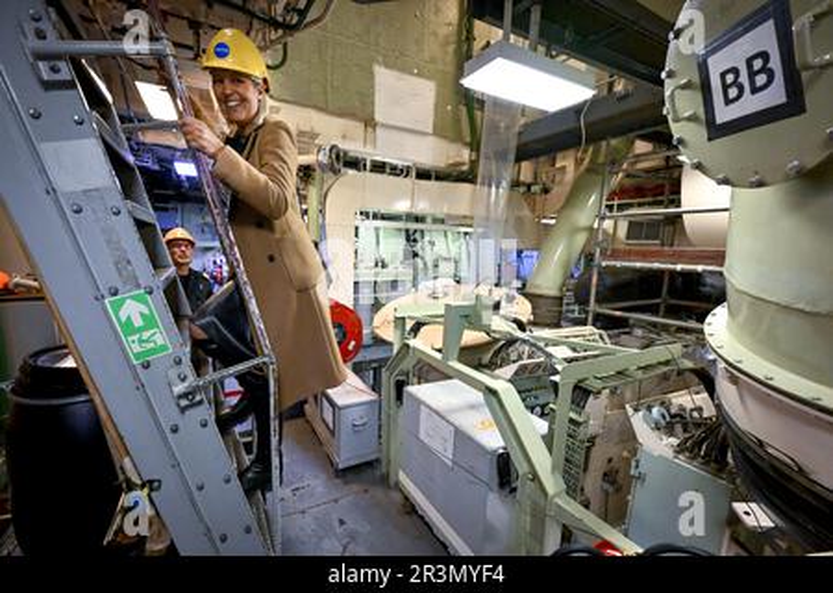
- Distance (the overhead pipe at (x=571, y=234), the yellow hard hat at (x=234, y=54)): 4.07 meters
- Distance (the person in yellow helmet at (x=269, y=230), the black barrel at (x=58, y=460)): 1.30 meters
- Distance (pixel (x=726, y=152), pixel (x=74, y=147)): 1.73 meters
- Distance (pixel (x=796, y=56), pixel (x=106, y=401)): 1.96 meters
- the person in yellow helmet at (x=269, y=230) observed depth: 1.79 meters
